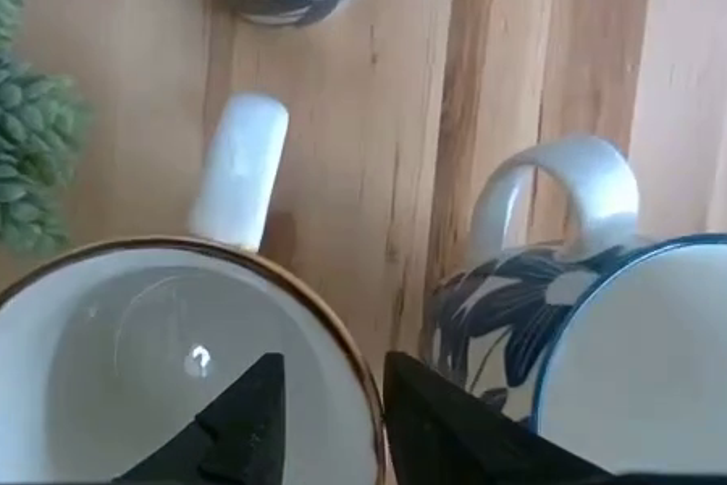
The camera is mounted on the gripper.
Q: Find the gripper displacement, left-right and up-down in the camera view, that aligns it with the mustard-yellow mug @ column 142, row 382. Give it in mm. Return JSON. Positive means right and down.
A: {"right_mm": -47, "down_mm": 14}
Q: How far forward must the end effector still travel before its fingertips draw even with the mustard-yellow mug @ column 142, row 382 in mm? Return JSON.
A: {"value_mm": 20}
